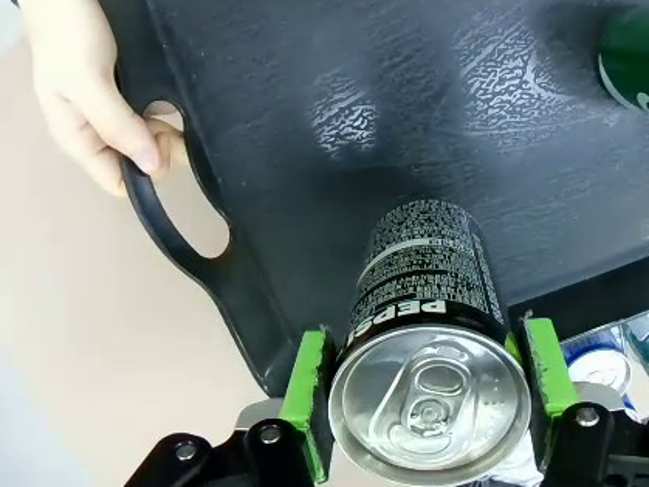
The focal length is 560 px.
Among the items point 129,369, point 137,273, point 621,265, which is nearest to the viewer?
point 621,265

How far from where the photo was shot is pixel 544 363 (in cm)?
13.0

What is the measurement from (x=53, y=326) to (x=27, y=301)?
0.134 feet

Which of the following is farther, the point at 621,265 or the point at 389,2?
the point at 621,265

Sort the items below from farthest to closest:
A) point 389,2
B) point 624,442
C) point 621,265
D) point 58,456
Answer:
point 58,456
point 621,265
point 389,2
point 624,442

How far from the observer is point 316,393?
0.137 metres

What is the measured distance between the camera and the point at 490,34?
0.263m

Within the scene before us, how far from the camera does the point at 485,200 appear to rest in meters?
0.296

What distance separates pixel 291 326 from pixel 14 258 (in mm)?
380

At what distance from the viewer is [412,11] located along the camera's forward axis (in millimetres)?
265

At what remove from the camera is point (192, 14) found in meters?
0.280

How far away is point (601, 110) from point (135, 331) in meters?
0.477

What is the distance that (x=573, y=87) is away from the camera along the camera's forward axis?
26.6 cm

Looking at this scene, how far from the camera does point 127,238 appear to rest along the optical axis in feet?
1.694

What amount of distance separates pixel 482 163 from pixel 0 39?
5.170 feet

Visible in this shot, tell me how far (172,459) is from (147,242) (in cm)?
42.3

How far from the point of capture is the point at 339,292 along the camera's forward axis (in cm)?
32.9

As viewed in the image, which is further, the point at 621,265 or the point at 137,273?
the point at 137,273

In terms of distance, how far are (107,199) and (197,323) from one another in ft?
0.482

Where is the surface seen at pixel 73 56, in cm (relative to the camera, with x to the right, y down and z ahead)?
(-11.8, -8.4, 23.3)

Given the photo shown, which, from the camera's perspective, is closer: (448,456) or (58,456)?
(448,456)

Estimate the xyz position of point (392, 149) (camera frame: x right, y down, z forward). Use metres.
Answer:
(0.036, -0.050, 0.293)

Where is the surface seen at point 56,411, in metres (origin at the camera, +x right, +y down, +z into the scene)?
(-0.336, 0.211, 0.627)
